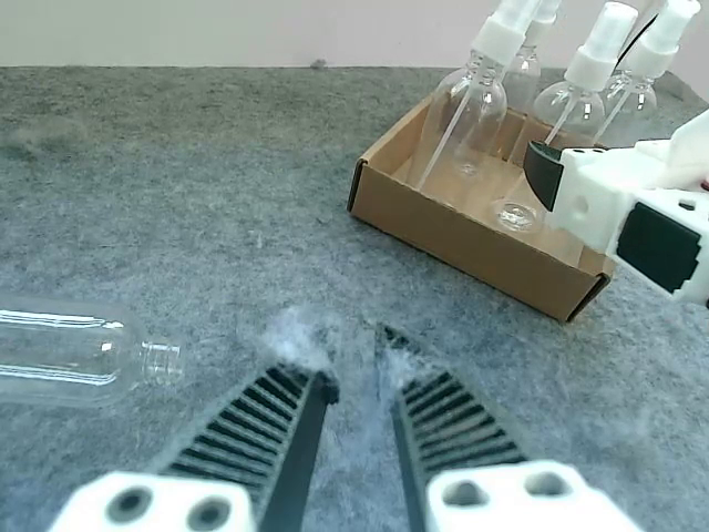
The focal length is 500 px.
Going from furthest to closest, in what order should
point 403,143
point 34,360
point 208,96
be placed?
1. point 208,96
2. point 403,143
3. point 34,360

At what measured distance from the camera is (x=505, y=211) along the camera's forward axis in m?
0.356

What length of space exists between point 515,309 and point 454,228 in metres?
0.059

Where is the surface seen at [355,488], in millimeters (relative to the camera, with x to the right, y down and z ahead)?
(0, 89, 200)

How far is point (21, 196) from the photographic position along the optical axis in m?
0.279

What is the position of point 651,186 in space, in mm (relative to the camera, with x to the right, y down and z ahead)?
(124, -33, 209)

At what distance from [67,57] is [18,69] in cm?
3.5

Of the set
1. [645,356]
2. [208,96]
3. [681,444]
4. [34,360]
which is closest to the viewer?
[34,360]

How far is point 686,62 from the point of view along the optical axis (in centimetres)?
67.0

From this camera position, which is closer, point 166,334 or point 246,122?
point 166,334

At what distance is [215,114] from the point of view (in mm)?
376

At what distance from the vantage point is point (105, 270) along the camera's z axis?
254mm

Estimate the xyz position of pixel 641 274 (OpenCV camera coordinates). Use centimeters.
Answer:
(11.7, 0.4, 20.5)

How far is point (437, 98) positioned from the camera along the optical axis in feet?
0.922

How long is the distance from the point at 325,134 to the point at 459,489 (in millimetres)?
338

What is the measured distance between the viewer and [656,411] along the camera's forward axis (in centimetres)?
25.6

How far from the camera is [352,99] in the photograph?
0.436 meters

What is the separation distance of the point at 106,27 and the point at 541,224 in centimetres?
35.7

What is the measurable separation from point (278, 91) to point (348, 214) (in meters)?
0.162

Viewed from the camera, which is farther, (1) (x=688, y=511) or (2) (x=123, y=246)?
(2) (x=123, y=246)

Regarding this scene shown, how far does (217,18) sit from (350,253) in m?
0.250

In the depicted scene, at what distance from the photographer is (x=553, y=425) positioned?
0.239 metres
